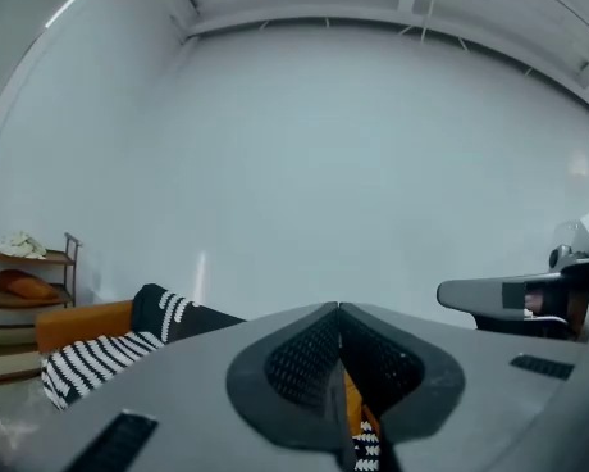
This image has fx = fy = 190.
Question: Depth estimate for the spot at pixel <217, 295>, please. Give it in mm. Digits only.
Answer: 1010

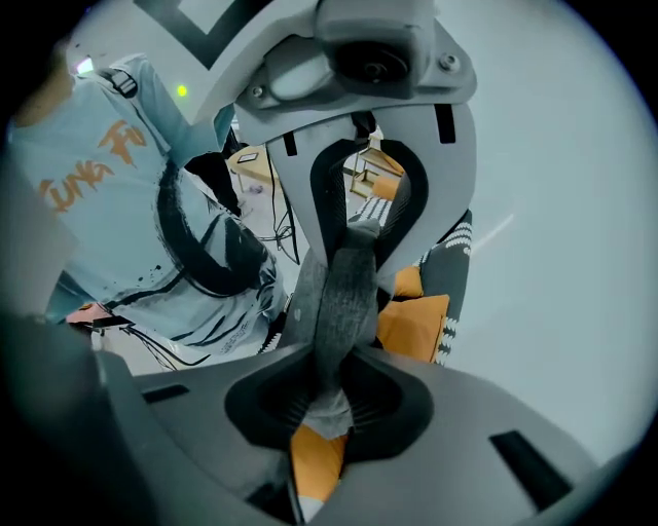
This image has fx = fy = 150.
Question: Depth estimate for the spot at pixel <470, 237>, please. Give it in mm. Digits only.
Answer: 658

